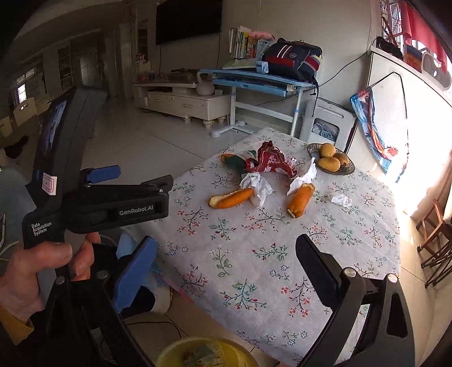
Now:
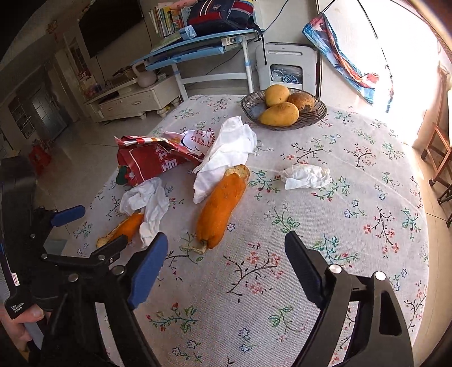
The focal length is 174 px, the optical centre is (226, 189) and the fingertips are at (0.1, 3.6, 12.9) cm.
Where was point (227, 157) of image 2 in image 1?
[305, 177]
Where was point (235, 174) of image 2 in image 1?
[309, 186]
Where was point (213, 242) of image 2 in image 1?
[298, 215]
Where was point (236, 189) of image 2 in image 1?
[309, 194]
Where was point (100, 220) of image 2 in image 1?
[205, 185]
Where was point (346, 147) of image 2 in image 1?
[361, 192]
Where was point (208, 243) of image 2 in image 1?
[295, 214]
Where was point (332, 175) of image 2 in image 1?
[352, 203]
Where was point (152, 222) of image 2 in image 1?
[260, 196]
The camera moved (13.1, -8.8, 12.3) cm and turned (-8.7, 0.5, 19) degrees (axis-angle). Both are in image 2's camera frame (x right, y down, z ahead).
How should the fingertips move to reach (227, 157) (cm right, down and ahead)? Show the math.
In image 1: (305, 177)
Lens distortion: too large to triangulate
Estimated depth ≈ 19.4 cm
Right of the camera = (x - centre x) · depth / focal length = (227 - 226) · 19.4 / 174 = 0.1 cm
Down from the camera = (y - centre y) · depth / focal length = (157 - 189) · 19.4 / 174 = -3.6 cm
Offset = (right, down, depth) - fingertips = (0.1, -3.6, 19.4) - (0.1, 3.6, 12.9) = (0.0, -7.2, 6.5) cm
Between the fingers? no
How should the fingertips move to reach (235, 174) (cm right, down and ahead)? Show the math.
In image 1: (309, 186)
Lens distortion: too large to triangulate
Estimated depth ≈ 18.3 cm
Right of the camera = (x - centre x) · depth / focal length = (235 - 226) · 18.3 / 174 = 0.9 cm
Down from the camera = (y - centre y) · depth / focal length = (174 - 189) · 18.3 / 174 = -1.6 cm
Offset = (right, down, depth) - fingertips = (0.9, -1.6, 18.3) - (0.1, 3.6, 12.9) = (0.8, -5.2, 5.4) cm
Between the fingers? no
